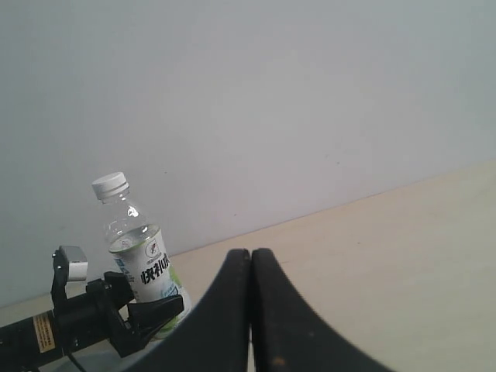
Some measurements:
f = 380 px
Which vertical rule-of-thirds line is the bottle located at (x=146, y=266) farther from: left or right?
right
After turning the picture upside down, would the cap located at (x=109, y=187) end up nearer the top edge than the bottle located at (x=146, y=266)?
no
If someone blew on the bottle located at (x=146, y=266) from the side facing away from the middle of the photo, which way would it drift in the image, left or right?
right
